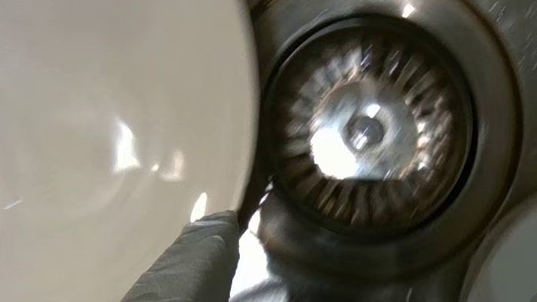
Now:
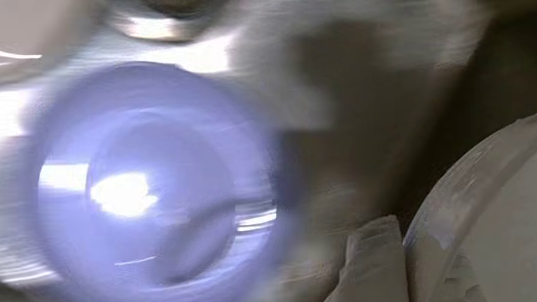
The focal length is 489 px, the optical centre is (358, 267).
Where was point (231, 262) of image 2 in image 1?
out of view
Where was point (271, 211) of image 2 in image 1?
out of view
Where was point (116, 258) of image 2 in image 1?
out of view
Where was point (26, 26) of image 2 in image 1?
[77, 268]
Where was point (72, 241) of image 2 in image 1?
out of view
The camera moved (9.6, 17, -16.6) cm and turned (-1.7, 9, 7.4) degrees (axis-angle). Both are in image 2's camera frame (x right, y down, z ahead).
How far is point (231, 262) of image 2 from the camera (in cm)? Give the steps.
In image 1: out of view, so can't triangulate
Depth ≈ 38.9 cm
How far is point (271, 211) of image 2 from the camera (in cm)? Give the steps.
In image 1: out of view, so can't triangulate
Depth ≈ 39.2 cm
